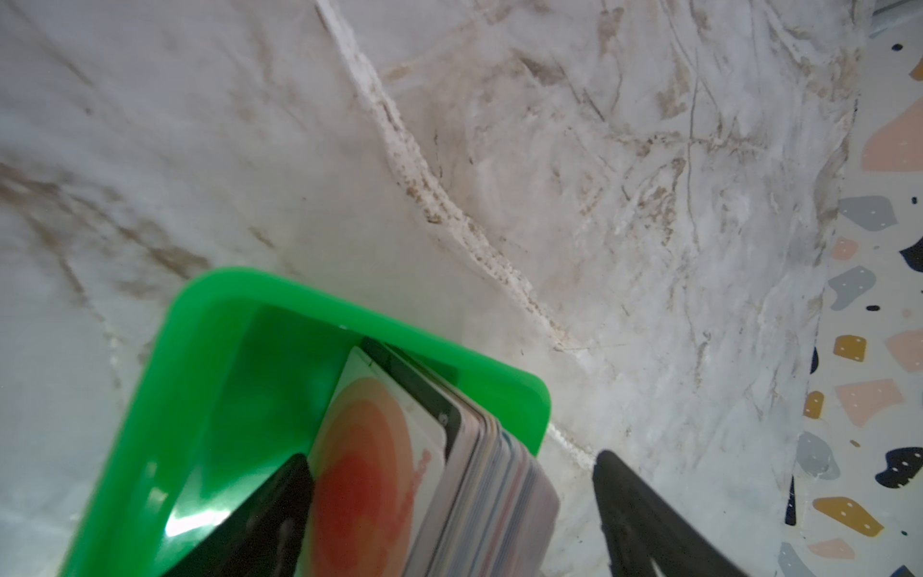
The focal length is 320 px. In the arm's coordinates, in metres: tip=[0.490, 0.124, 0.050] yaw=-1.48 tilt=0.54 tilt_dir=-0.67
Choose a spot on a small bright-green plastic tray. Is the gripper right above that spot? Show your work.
Small bright-green plastic tray: pixel (257, 337)
Spot straight below the gripper: (418, 419)
Error right in the picture ≈ -0.051 m
Error up in the picture ≈ 0.036 m
Picture right, in the arm's axes = (cos(yaw), sin(yaw)) = (cos(-1.48), sin(-1.48)) = (0.091, -0.996)
Picture up, in the arm's axes = (-sin(yaw), cos(yaw)) = (0.996, 0.091)
Move = error right × picture right + error up × picture up = -0.051 × (0.091, -0.996) + 0.036 × (0.996, 0.091) = (0.031, 0.054) m
New position = tip + move = (0.490, 0.124) + (0.031, 0.054) = (0.521, 0.178) m
Length of the move = √(0.031² + 0.054²) = 0.062 m
Lined up (within 0.02 m)? 0.062 ≥ 0.02, so no
